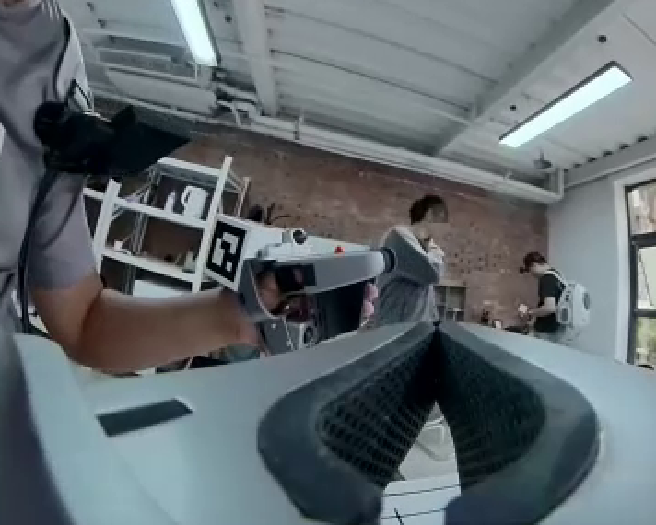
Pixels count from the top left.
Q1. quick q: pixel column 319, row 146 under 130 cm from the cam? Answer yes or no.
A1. no

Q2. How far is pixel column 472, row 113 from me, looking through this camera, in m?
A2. 1.934 m

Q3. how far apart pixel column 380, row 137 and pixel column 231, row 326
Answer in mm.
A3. 3237 mm

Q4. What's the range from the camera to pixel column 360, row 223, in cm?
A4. 300.4 cm

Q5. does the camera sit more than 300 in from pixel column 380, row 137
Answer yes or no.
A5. no

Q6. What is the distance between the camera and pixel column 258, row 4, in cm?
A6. 145.3 cm

